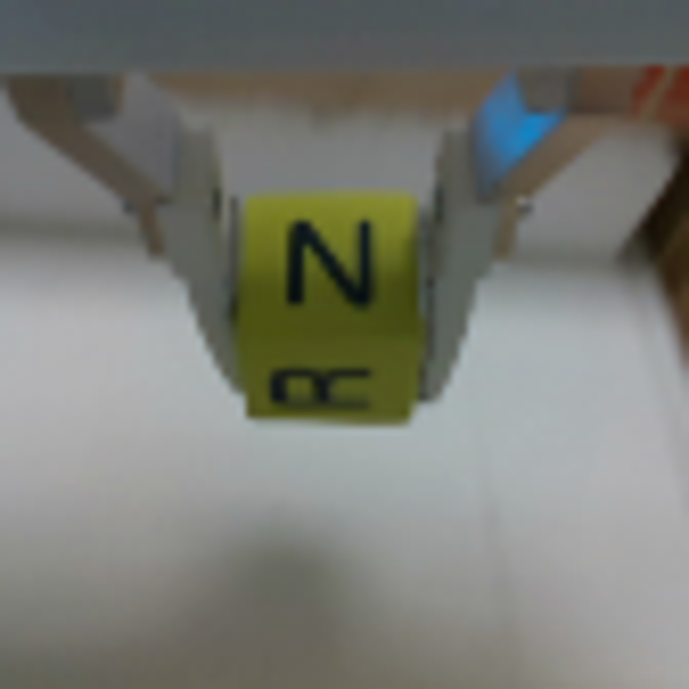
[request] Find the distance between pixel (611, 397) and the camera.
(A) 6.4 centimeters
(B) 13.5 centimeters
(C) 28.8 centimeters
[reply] (C) 28.8 centimeters
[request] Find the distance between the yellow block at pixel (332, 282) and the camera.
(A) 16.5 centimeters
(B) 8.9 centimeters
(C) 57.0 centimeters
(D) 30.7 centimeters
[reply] (A) 16.5 centimeters
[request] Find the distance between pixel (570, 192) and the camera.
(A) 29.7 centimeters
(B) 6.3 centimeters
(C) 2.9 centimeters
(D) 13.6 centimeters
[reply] (A) 29.7 centimeters
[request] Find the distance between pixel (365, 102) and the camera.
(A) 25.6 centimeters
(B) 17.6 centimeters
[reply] (A) 25.6 centimeters
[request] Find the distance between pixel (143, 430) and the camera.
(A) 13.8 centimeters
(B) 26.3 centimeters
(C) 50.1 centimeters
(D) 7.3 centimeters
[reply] (B) 26.3 centimeters
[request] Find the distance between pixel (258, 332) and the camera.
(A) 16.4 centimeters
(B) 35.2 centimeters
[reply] (A) 16.4 centimeters
